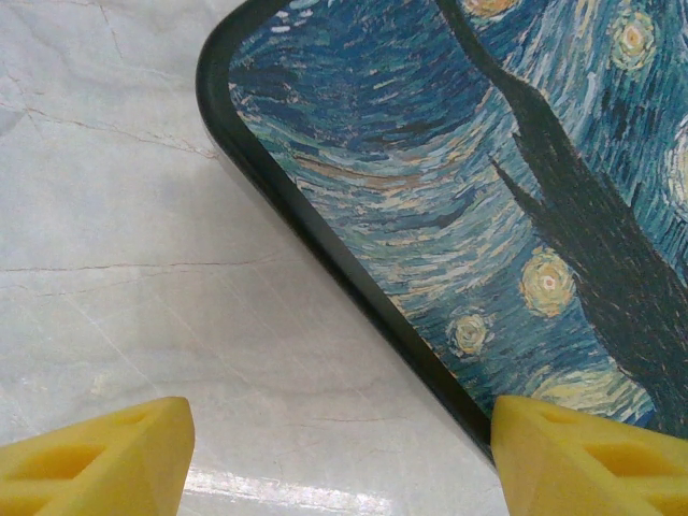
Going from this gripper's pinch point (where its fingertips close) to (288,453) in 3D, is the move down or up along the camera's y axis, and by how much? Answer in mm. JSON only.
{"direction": "down", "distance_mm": 44}

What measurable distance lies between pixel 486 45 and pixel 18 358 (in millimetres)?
170

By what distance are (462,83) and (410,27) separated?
0.017 metres

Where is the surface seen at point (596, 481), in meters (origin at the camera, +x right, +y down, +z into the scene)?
(0.036, 0.031, 0.058)

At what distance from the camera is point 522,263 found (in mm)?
93

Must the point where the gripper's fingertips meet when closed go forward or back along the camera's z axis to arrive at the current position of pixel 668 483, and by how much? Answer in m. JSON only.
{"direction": "back", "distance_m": 0.034}

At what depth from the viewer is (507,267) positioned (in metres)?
0.093

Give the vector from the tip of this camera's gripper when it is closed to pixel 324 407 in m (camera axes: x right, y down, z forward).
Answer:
(-0.006, 0.026, 0.081)

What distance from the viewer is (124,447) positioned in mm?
68

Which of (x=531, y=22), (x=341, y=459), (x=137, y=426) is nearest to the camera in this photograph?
(x=137, y=426)

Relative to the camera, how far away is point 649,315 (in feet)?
0.338

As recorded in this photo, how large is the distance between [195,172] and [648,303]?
0.141 m

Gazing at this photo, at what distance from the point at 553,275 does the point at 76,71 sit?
0.152 m

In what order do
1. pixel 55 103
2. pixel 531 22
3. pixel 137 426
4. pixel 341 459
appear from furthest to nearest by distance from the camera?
1. pixel 341 459
2. pixel 55 103
3. pixel 531 22
4. pixel 137 426

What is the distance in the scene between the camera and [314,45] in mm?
89

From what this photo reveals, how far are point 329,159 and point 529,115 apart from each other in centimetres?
4.8

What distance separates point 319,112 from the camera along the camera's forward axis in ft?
0.290

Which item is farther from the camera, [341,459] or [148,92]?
[341,459]

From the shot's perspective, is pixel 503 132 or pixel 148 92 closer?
pixel 503 132

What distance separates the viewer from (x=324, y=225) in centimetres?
8.8

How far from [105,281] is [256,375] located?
64mm

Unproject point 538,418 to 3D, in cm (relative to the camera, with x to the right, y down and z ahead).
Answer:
(3.7, 2.9, 7.7)

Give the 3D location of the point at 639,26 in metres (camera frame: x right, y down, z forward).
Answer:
(0.074, -0.057, 0.103)

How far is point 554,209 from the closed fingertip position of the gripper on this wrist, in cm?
6.8

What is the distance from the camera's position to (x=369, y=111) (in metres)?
0.090

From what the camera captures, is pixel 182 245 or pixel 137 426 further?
pixel 182 245

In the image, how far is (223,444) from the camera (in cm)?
16.4
